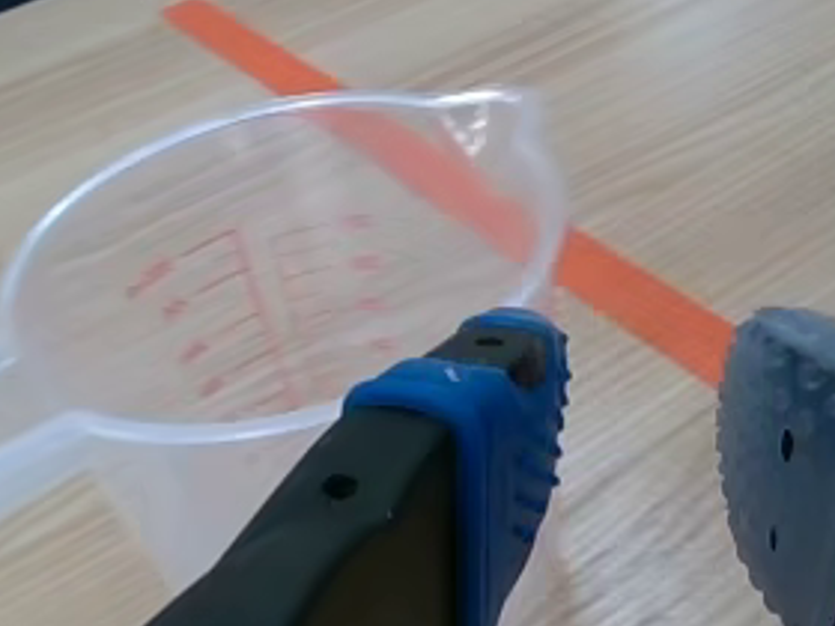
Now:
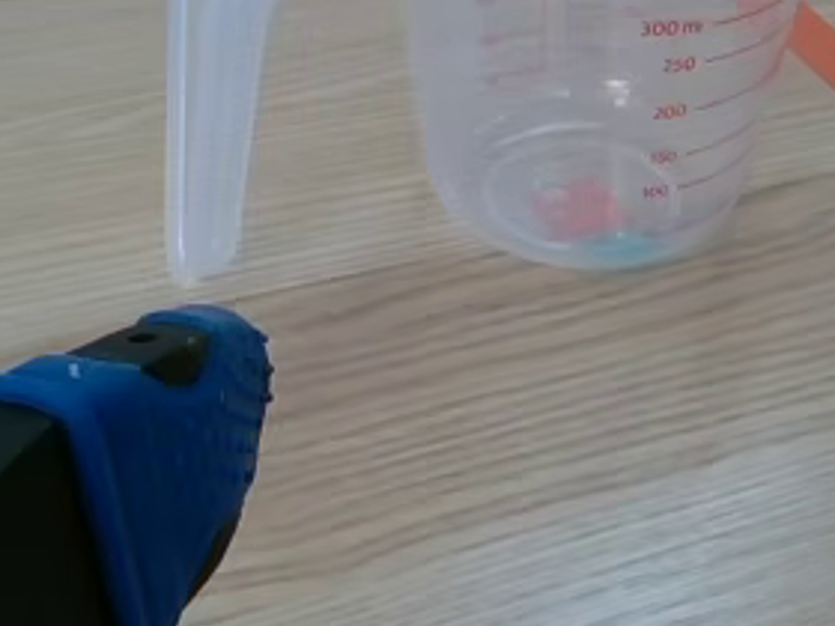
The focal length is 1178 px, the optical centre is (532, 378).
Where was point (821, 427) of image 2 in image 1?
out of view
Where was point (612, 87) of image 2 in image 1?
hidden
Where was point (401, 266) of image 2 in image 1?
out of view
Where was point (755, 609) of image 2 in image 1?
out of view
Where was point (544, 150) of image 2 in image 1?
hidden
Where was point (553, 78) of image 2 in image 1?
hidden
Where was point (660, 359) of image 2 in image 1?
out of view
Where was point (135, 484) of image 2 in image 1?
on the gripper
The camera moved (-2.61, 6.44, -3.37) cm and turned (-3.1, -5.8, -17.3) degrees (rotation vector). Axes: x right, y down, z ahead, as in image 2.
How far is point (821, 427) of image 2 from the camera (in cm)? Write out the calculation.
Match in image 1: out of view, so can't triangulate
Depth: about 23.1 cm
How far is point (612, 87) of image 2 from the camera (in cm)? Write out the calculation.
Match in image 1: hidden, so can't triangulate
Depth: about 22.3 cm
